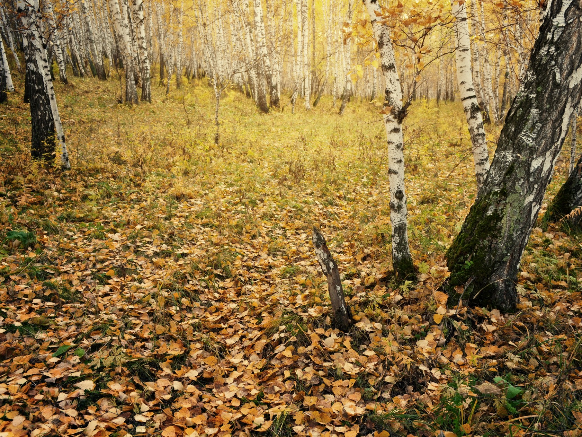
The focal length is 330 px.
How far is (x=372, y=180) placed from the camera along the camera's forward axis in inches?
319

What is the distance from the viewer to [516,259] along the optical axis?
3.27m

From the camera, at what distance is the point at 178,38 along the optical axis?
2053 cm

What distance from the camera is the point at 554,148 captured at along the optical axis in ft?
9.63

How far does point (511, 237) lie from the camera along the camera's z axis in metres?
3.16

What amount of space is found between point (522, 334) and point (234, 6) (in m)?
19.9

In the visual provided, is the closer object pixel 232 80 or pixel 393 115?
pixel 393 115

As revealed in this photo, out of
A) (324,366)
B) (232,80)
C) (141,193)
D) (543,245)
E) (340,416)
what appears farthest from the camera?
(232,80)

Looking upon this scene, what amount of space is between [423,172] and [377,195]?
6.79 ft

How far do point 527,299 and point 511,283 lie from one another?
40 cm

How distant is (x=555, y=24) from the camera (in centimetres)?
274

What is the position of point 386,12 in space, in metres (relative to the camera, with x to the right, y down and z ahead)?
(1.07, -2.29, 3.67)

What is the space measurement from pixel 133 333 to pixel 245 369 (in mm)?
1390

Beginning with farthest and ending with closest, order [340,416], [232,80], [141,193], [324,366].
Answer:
[232,80] → [141,193] → [324,366] → [340,416]

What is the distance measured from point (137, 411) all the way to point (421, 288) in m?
3.10

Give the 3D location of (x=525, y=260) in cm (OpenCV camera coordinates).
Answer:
(296, 53, 409)

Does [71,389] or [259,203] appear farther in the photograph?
[259,203]

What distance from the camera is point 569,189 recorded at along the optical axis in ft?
15.6

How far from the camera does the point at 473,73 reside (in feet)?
45.5

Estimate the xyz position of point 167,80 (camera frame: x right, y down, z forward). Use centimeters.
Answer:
(-687, -771, 1885)

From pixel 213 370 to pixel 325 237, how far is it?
10.1 feet

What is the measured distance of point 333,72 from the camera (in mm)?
27771
